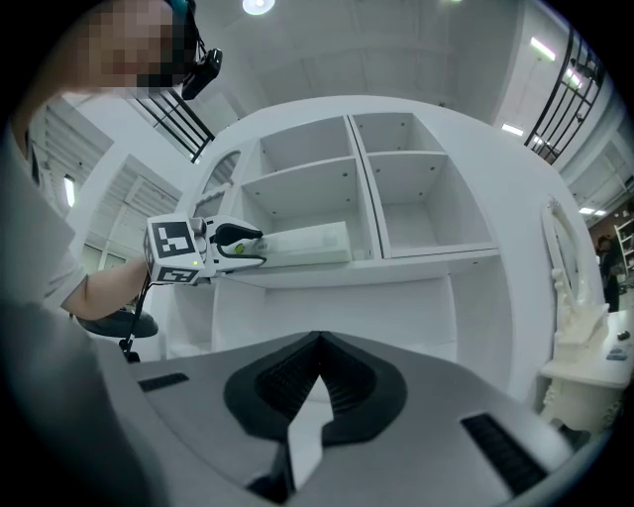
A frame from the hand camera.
<question>Camera-to-point 338,237 range? (Unit: metres)</question>
<answer>0.255 m</answer>
<question>Depth reading at point 218,134? (Unit: metres)</question>
<answer>1.682 m</answer>
<question>Is point 303,178 at a shallower depth than point 331,259?</question>
<answer>no</answer>
<question>What depth does the camera see point 385,283 at? (Unit: metres)</question>
<answer>0.475 m</answer>
<question>Distance, point 218,134 to point 385,283? (Unit: metres)</question>
<answer>2.914 m</answer>
